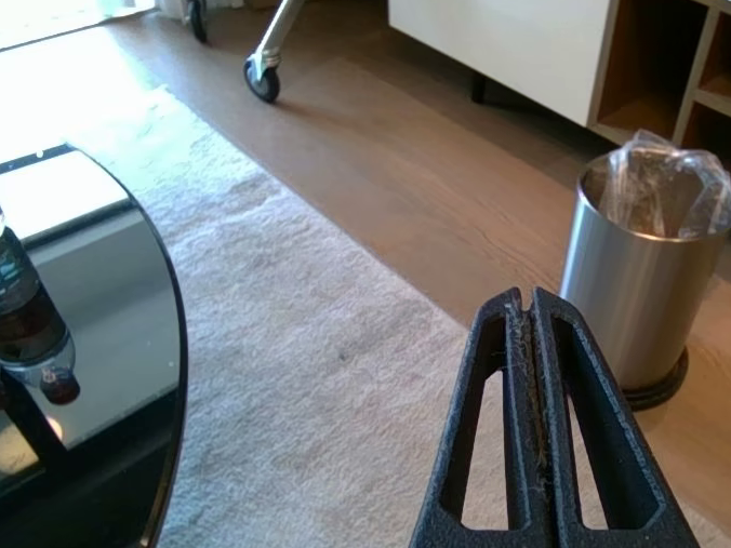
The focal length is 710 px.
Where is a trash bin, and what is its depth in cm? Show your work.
Pixel: (654, 190)
Opposite edges: (569, 247), (704, 291)
Size in pixels = sqrt((704 - 569)^2 + (291 - 247)^2) = 142 px
True size: about 18.1 cm
Distance = focal length * true size / size in pixels = 710 * 18.1 / 142 = 90.5 cm
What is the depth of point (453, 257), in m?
1.25
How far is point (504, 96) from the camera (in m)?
1.64
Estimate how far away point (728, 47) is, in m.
1.12
